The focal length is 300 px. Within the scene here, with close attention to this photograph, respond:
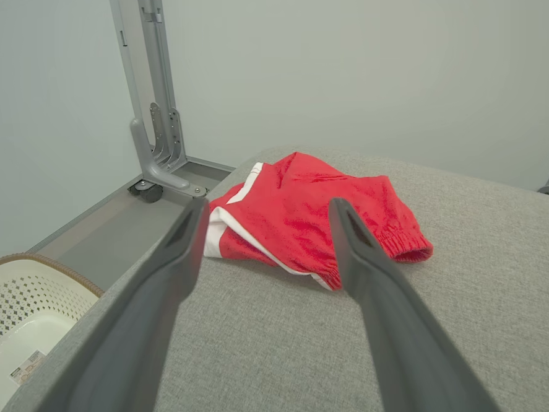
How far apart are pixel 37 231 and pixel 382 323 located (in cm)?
77.9

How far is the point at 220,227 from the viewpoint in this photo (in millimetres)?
274

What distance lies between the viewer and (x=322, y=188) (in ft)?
0.942

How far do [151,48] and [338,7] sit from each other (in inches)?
19.97

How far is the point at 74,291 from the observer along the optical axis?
1.694 ft

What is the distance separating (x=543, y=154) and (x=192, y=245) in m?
0.801

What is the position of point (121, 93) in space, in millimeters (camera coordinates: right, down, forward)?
(-389, -285, 732)

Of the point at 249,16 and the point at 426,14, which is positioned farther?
the point at 249,16

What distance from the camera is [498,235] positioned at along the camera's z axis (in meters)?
0.309

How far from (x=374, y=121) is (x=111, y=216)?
2.487 ft

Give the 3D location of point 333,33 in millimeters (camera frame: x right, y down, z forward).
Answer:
(128, -372, 636)

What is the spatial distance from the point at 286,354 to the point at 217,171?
0.836 m

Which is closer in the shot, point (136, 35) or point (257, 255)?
point (257, 255)

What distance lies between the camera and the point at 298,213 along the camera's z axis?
0.265m

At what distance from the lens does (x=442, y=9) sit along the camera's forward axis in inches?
21.62

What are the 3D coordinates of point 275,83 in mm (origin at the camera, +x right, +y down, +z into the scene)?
(1, -310, 747)

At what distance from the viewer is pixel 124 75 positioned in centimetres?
72.3

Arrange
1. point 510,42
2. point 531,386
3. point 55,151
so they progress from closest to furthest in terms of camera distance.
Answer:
point 531,386 < point 510,42 < point 55,151

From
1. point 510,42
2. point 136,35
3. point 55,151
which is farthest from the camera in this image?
point 136,35

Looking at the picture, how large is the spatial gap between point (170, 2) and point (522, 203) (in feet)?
2.737

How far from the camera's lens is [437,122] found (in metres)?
0.665

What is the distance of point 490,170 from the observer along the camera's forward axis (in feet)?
2.232

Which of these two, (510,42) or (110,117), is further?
(110,117)
